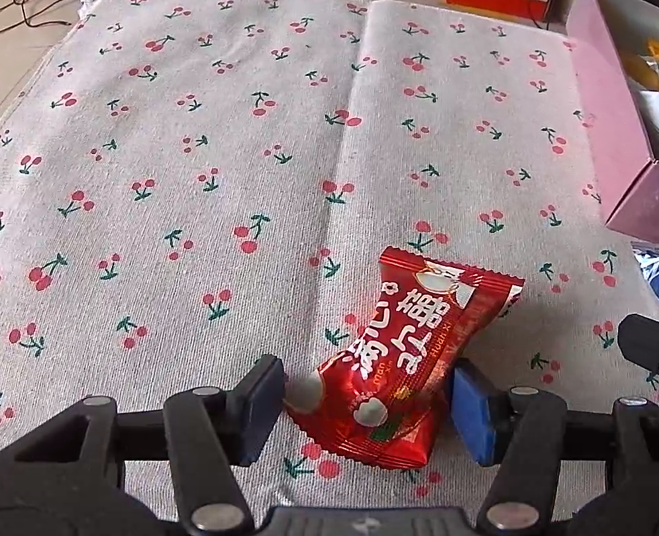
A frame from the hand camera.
### So how far away from us is the red snack packet at (400, 369) in this picture? Round it.
around 14 centimeters

### What distance separates the cherry-print cloth at (207, 146) from the camera? Round it.
around 21 centimeters

### What is the distance between the camera and the spot at pixel (305, 499)? Round it.
around 14 centimeters

### I'd like to know the distance between the spot at pixel (74, 352) and the cherry-print cloth at (207, 146). Round it.
around 11 centimeters

### How far apart are the red snack packet at (400, 369) and the spot at pixel (225, 241) in real space, point to point? Round it.
around 9 centimeters

### which one is more distant the spot at pixel (267, 269) or the spot at pixel (135, 399)
the spot at pixel (267, 269)

### Kindly provide the distance between the spot at pixel (429, 325) and the spot at pixel (305, 499). Round it.
around 6 centimeters

### What's the distance from my viewpoint to the spot at pixel (527, 180)? Round it.
around 21 centimeters

